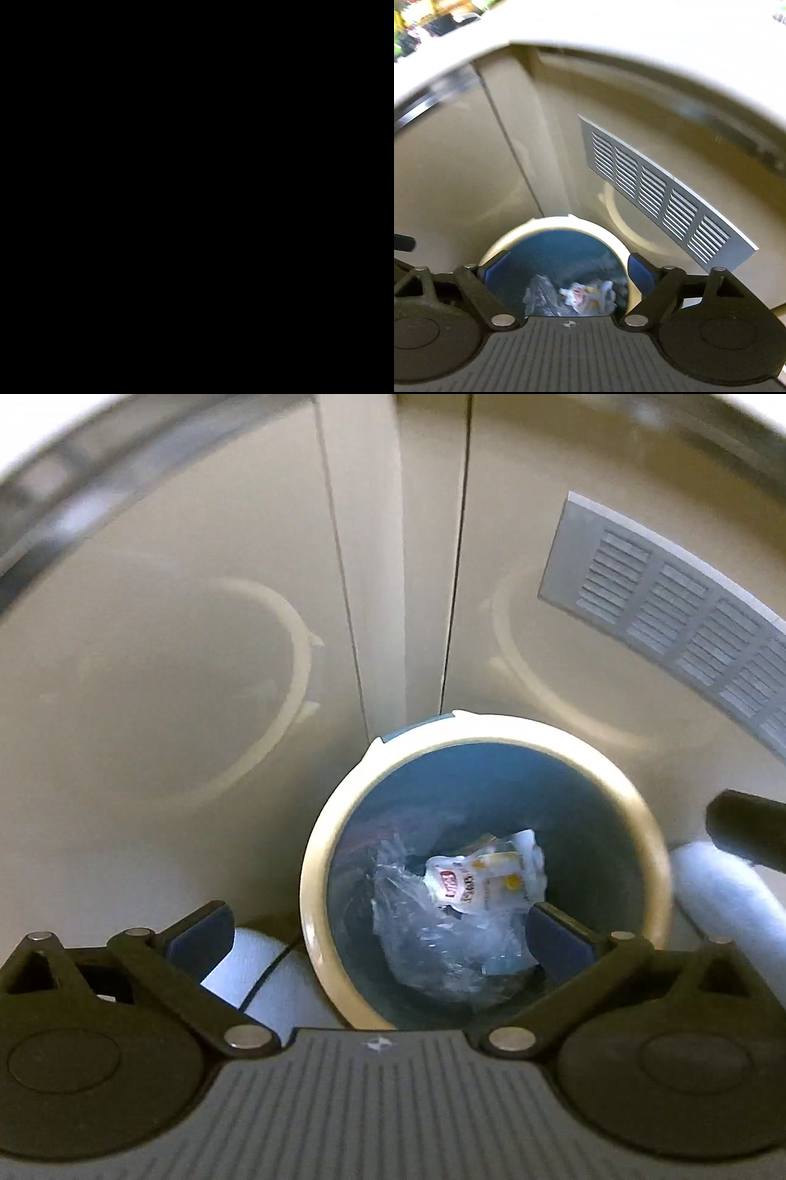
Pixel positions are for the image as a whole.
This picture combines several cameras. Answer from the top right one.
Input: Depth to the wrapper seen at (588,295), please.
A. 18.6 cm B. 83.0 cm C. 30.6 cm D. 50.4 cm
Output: D. 50.4 cm
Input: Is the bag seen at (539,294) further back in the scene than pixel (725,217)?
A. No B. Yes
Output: B. Yes
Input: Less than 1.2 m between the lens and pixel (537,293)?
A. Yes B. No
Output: A. Yes
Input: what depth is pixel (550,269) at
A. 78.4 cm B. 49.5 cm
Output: B. 49.5 cm
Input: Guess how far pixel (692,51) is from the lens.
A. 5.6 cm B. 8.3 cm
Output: B. 8.3 cm
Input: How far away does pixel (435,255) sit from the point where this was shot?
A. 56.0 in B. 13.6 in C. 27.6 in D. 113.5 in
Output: B. 13.6 in
